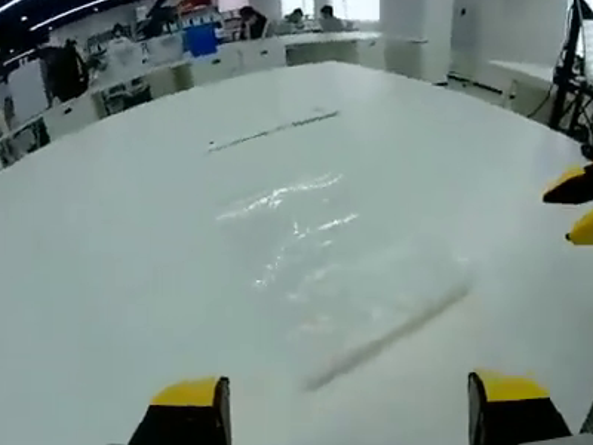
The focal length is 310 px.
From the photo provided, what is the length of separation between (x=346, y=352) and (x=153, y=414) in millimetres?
155

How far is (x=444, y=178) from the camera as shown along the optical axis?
1.272 feet

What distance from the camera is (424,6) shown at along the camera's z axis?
3.279 meters

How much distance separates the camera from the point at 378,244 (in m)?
0.294

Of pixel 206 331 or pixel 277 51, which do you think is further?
pixel 277 51

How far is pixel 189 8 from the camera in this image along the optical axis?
200.39 inches

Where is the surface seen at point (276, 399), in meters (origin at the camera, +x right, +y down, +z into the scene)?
(-0.017, 0.113, 0.180)

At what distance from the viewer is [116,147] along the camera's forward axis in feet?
1.951

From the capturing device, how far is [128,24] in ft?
15.033

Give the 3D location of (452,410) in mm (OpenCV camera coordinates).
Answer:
(96, 121, 157)

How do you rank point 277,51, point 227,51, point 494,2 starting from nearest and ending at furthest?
point 227,51
point 277,51
point 494,2

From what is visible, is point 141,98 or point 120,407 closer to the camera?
point 120,407

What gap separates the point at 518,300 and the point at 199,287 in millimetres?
283

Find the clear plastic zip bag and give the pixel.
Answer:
(344,278)

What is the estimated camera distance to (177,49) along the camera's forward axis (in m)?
2.094

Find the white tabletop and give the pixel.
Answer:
(55, 263)

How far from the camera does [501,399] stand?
6.9cm

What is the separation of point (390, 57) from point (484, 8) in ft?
6.228

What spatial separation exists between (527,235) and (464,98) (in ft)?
1.996
